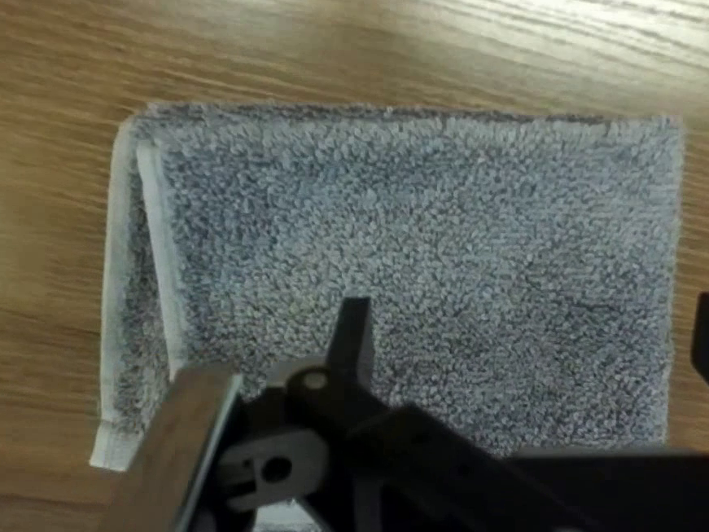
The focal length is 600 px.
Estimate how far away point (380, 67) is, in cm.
20.6
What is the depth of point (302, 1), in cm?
20.0
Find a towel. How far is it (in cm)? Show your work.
Location: (487, 220)
Endpoints: (103, 284), (671, 296)
Span in the image = sqrt((671 - 103)**2 + (296 - 284)**2) = 568 px
Actual span ~ 20.3 cm
Distance from the camera = focal length * actual span / span in the image = 600 * 20.3 / 568 = 21.4 cm
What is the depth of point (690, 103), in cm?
21.4
